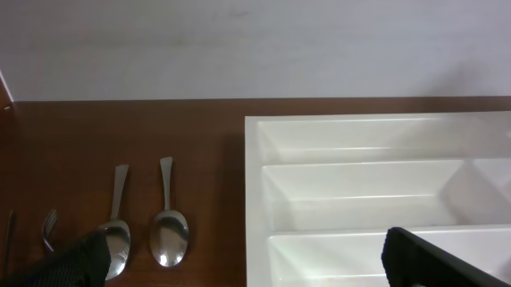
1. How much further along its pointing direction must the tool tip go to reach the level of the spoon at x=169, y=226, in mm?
Along where the gripper points, the separation between its tips and the spoon at x=169, y=226 is 162mm.
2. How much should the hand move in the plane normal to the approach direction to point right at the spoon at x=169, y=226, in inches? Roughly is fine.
The alignment correction needed for the spoon at x=169, y=226 in the gripper's frame is 3in to the left and 6in down.
